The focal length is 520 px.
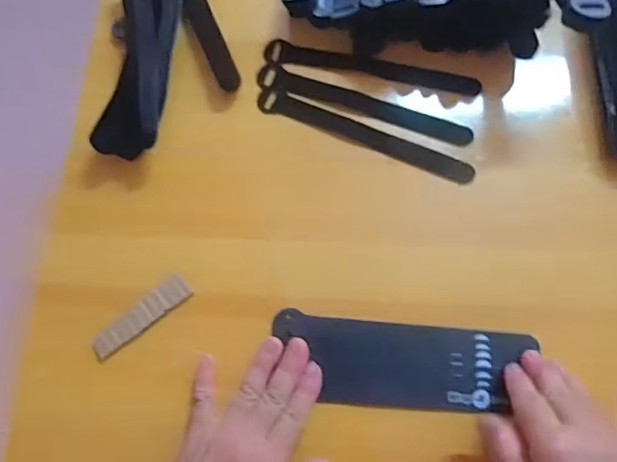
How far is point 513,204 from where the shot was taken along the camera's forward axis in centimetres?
50.2

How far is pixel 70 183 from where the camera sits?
425 millimetres

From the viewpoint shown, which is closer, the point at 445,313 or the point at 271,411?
the point at 271,411

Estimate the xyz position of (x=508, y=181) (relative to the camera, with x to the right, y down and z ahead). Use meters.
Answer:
(0.189, -0.047, 0.498)

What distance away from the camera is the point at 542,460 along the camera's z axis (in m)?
0.308

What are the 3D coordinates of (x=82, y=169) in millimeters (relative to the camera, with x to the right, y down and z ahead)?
(-191, -52, 428)

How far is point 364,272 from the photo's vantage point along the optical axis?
0.534 metres

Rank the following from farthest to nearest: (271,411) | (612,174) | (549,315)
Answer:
1. (549,315)
2. (612,174)
3. (271,411)

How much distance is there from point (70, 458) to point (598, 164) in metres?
0.497

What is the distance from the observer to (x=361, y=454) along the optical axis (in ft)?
1.773

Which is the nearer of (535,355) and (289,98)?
(535,355)

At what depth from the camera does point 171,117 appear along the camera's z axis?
44.9cm

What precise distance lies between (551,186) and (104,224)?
40.0cm

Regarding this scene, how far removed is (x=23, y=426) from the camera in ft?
1.232

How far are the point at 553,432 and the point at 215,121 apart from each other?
1.143ft

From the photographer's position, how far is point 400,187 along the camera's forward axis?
51.5 centimetres

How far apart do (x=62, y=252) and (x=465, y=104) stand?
41.7cm

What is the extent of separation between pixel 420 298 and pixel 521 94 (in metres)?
0.236

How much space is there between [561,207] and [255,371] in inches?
12.46

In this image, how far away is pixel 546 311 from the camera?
0.506 metres

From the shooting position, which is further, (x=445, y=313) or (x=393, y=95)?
(x=445, y=313)

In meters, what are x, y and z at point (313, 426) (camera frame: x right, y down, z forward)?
(0.005, 0.206, 0.544)

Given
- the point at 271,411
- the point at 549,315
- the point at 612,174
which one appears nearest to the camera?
the point at 271,411
